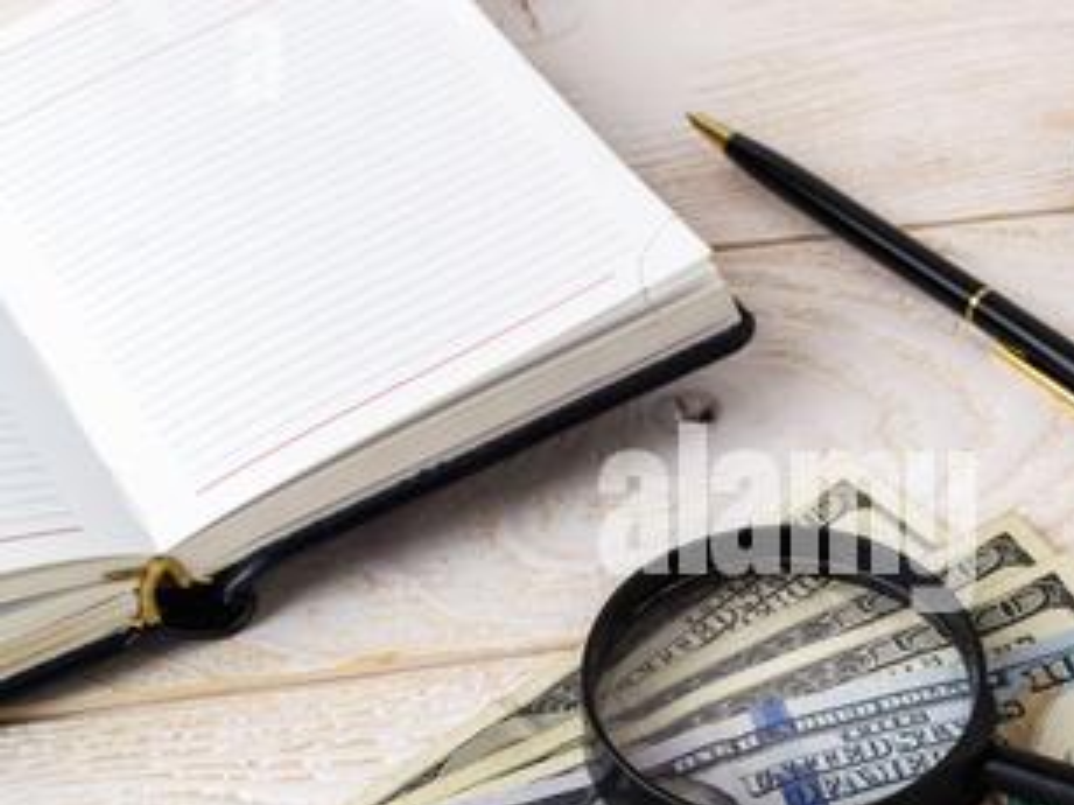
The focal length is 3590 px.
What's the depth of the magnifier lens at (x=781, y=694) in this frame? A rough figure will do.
Approximately 22 in
